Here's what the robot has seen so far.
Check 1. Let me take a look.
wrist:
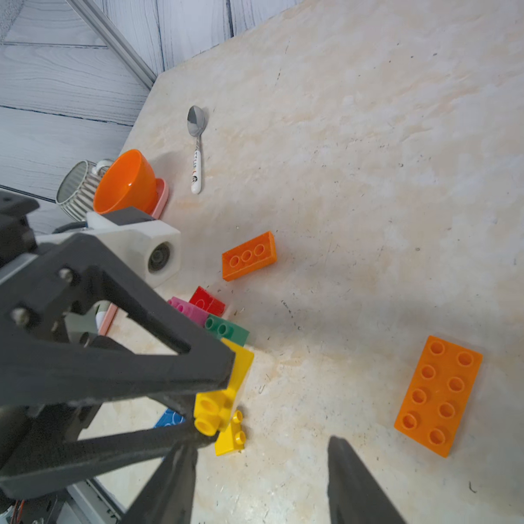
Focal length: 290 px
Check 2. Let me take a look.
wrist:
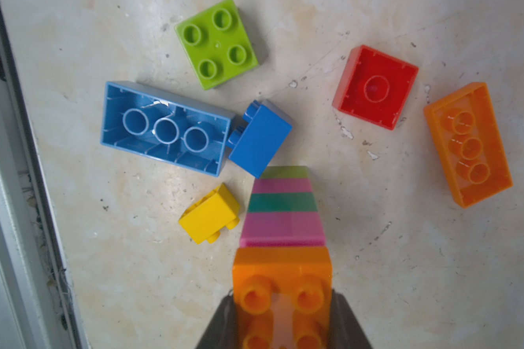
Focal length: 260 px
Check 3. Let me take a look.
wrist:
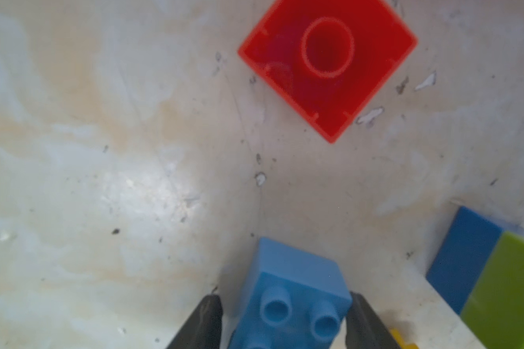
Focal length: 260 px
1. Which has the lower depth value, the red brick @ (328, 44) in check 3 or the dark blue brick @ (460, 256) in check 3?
The red brick.
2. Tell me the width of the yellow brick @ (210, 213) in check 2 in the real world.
2.1 cm.
